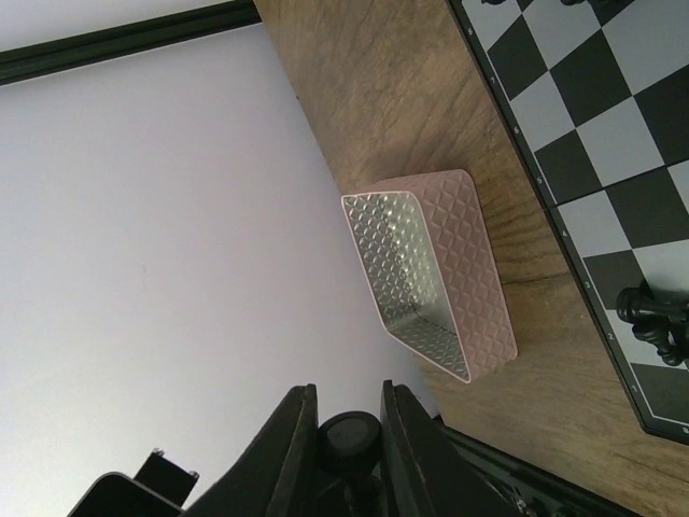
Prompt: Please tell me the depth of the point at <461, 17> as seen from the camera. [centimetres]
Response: About 24.5 cm.

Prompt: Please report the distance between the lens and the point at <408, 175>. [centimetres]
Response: About 41.3 cm.

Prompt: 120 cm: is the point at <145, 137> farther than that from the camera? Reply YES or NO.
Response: NO.

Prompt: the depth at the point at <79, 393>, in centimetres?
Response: About 56.5 cm.

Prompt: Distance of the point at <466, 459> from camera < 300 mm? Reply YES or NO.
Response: NO.

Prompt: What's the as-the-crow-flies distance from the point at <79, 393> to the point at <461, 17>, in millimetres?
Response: About 626 mm.

